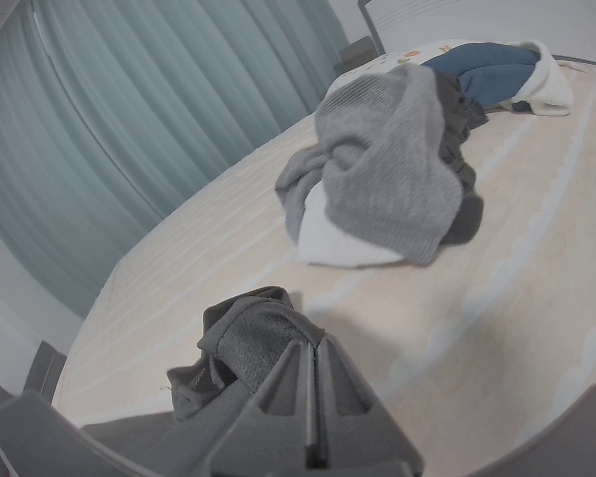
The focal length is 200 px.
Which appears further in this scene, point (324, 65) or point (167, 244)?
point (324, 65)

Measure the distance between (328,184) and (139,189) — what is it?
1489 millimetres

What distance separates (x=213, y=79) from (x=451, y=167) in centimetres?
133.0

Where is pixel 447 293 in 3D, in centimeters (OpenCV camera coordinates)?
(9.5, 3.6, 11.0)

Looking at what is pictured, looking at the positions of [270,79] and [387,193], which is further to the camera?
[270,79]

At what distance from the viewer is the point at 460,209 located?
114 millimetres

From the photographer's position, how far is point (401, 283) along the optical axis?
5.23 inches

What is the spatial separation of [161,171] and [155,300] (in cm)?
114.0

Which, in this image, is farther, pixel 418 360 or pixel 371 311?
pixel 371 311

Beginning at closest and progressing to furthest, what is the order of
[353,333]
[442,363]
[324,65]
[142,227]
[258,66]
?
1. [442,363]
2. [353,333]
3. [258,66]
4. [324,65]
5. [142,227]

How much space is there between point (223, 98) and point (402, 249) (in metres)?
1.327

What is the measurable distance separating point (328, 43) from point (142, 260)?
1.613 meters

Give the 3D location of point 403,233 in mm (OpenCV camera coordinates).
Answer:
(64, -3, 114)

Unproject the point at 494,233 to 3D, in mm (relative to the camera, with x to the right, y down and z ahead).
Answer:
(146, -2, 114)

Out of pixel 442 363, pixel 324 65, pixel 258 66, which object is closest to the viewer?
pixel 442 363

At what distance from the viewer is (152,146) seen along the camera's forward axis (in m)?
1.037

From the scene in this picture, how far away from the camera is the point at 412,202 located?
107 millimetres

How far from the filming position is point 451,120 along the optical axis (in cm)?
16.8

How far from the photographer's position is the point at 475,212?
11.7cm

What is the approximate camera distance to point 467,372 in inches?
2.97

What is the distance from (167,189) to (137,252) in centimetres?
56.7

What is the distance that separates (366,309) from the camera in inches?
5.26

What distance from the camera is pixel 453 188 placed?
10.8cm
